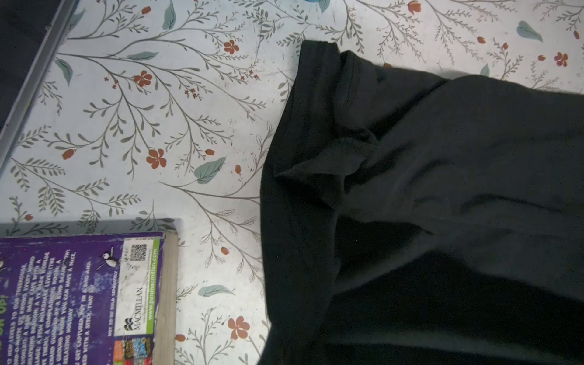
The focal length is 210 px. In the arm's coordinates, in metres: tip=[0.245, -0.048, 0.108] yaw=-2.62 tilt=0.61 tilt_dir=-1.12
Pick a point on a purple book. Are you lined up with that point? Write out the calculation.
Purple book: pixel (82, 309)
Where the gripper would land if lowered straight down: (285, 256)
Gap right in the image ≈ -0.155 m
Gap up in the image ≈ -0.029 m
Image right, in the arm's axes = (cos(yaw), sin(yaw)) = (cos(-2.62), sin(-2.62)) = (-0.867, -0.498)
Image up, in the arm's axes = (-sin(yaw), cos(yaw)) = (0.498, -0.867)
Move = gap right × image right + gap up × image up = -0.155 × (-0.867, -0.498) + (-0.029) × (0.498, -0.867) = (0.120, 0.102) m
Target = tip + move = (0.245, -0.048) + (0.120, 0.102) = (0.365, 0.054) m
Length of the move = √(0.120² + 0.102²) = 0.157 m
Lined up (within 0.02 m)? 0.157 ≥ 0.02, so no
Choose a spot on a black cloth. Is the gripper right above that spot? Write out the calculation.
Black cloth: pixel (422, 176)
Where the gripper would land if lowered straight down: (285, 256)
Gap right in the image ≈ 0.128 m
Gap up in the image ≈ 0.067 m
Image right, in the arm's axes = (cos(yaw), sin(yaw)) = (cos(-2.62), sin(-2.62)) = (-0.867, -0.498)
Image up, in the arm's axes = (-sin(yaw), cos(yaw)) = (0.498, -0.867)
Move = gap right × image right + gap up × image up = 0.128 × (-0.867, -0.498) + 0.067 × (0.498, -0.867) = (-0.078, -0.122) m
Target = tip + move = (0.245, -0.048) + (-0.078, -0.122) = (0.167, -0.170) m
Length of the move = √((-0.078)² + (-0.122)²) = 0.145 m
Lined up (within 0.02 m)? 0.145 ≥ 0.02, so no
